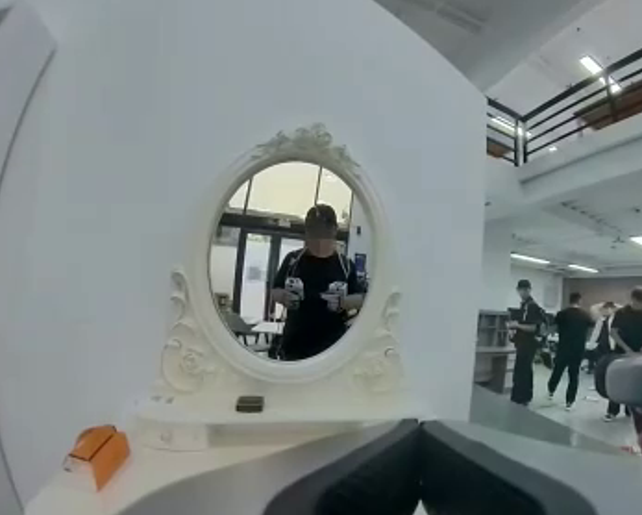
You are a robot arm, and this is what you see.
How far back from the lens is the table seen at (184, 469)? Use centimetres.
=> 52.5
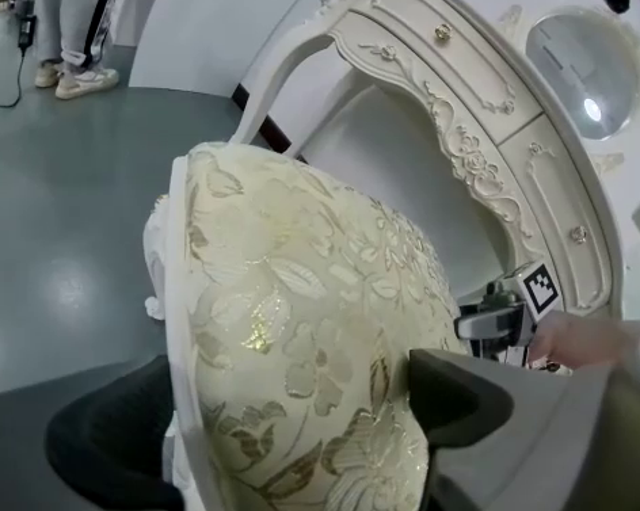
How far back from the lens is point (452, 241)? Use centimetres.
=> 70.7
